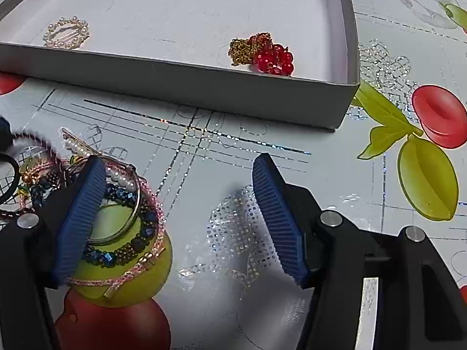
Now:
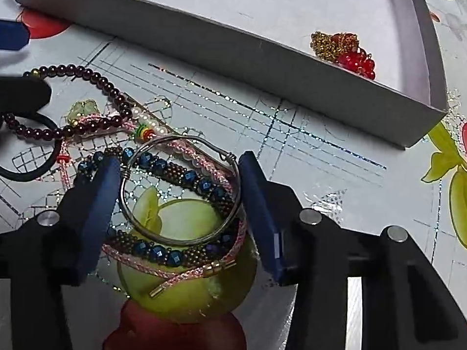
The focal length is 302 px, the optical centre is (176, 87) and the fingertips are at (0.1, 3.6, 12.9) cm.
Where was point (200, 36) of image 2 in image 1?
[124, 71]
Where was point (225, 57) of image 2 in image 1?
[146, 83]
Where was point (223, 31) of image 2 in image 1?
[141, 63]
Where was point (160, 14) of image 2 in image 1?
[92, 59]
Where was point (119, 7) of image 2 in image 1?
[60, 58]
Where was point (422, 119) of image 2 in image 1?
[337, 98]
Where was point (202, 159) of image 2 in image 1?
[122, 171]
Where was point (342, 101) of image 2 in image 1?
[252, 99]
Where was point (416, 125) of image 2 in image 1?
[333, 105]
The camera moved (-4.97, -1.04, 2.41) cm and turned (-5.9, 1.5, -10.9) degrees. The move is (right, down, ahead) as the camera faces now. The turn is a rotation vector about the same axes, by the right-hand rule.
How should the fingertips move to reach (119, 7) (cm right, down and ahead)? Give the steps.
Match in image 1: (60, 58)
Lens distortion: too large to triangulate
Depth by eye ≈ 15.7 cm
Right of the camera ≈ -3.1 cm
Down from the camera ≈ -4.4 cm
From the fingertips = (right, down, depth) - fingertips = (-3.1, -4.4, 15.7) - (0.1, 3.6, 12.9) = (-3.2, -8.0, 2.8) cm
Would closing now pinch that exact spot? no
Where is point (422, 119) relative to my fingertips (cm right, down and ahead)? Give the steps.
Match in image 1: (337, 98)
Lens distortion: too large to triangulate
Depth by eye ≈ 11.1 cm
Right of the camera ≈ 12.1 cm
Down from the camera ≈ 1.5 cm
From the fingertips = (right, down, depth) - fingertips = (12.1, 1.5, 11.1) - (0.1, 3.6, 12.9) = (12.0, -2.1, -1.8) cm
Would closing now pinch that exact spot? no
